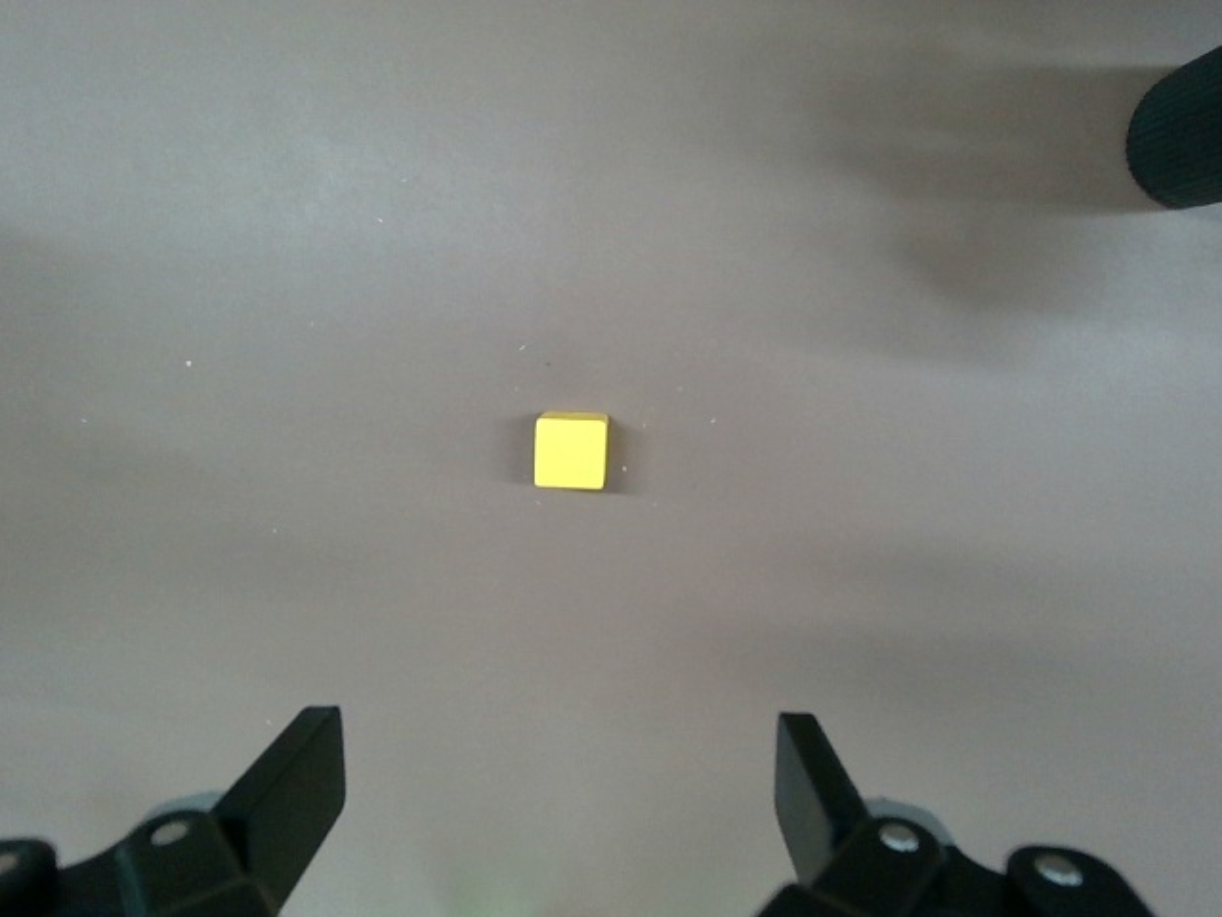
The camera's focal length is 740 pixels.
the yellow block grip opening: 0.050 m
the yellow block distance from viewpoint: 0.523 m
